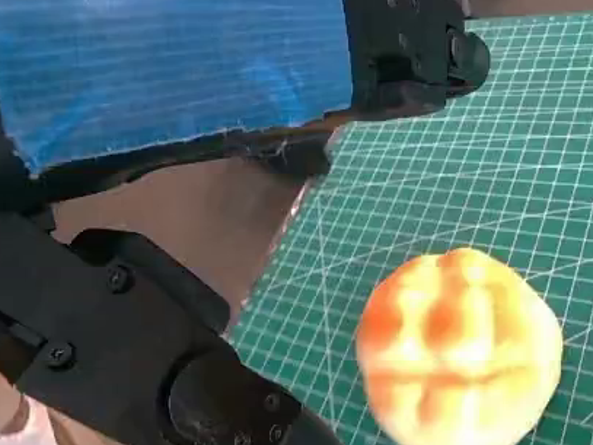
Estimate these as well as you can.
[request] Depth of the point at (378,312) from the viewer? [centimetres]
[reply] 20.9 cm, roughly.
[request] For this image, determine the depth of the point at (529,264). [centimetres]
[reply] The depth is 24.1 cm.
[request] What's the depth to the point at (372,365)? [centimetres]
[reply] 20.2 cm from the camera.
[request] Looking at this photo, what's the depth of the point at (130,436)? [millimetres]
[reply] About 87 mm.
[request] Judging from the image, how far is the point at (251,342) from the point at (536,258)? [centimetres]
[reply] Looks like 14.1 cm.
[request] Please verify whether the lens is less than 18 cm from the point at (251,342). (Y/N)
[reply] N
